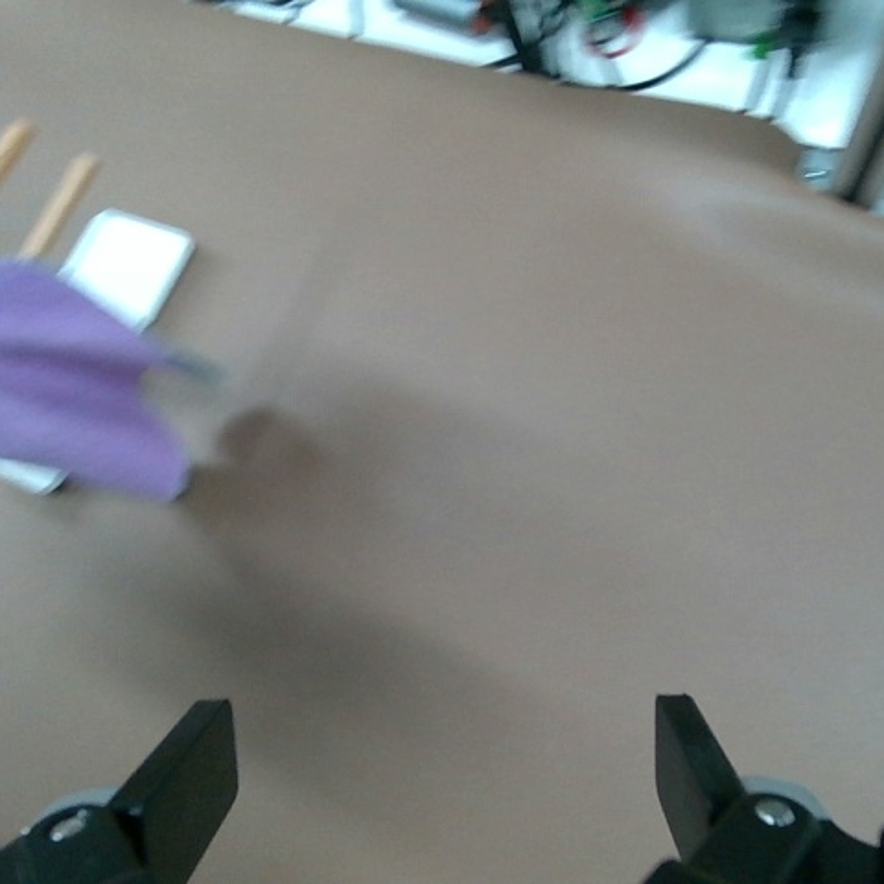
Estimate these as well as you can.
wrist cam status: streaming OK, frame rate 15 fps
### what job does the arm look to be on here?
Probably handling or folding a cloth

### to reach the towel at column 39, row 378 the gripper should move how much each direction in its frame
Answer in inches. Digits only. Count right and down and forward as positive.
[-9.1, -2.8, +9.0]

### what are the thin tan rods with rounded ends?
Wooden sticks or handles

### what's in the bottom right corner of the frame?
A black gripper finger

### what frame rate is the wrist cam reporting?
15 fps

